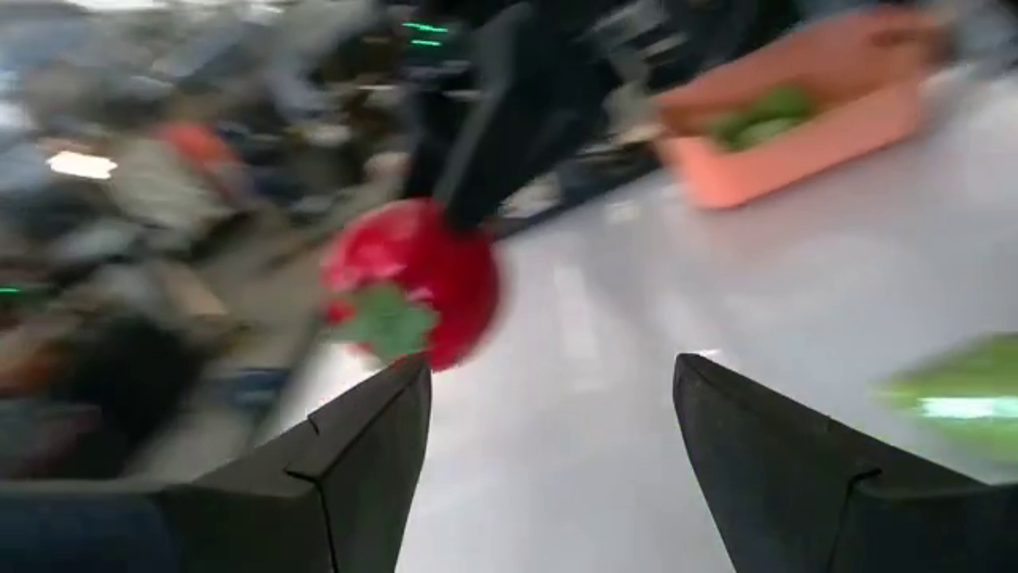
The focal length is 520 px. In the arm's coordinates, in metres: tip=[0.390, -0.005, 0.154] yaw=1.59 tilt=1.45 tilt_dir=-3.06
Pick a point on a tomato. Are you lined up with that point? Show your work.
Tomato: at (417, 284)
Where the gripper would land if lowered straight down: below the image
Gap right in the image ≈ -0.047 m
Gap up in the image ≈ 0.076 m
Image right, in the arm's axes = (cos(yaw), sin(yaw)) = (cos(1.59), sin(1.59)) = (-0.019, 1.000)
Image up, in the arm's axes = (-sin(yaw), cos(yaw)) = (-1.000, -0.019)
Move = gap right * image right + gap up * image up = -0.047 * (-0.019, 1.000) + 0.076 * (-1.000, -0.019) = (-0.075, -0.048) m
Target = tip + move = (0.390, -0.005) + (-0.075, -0.048) = (0.315, -0.053) m
Length of the move = sqrt((-0.075)^2 + (-0.048)^2) = 0.089 m
Lined up (within 0.02 m)? 0.089 >= 0.02, so no
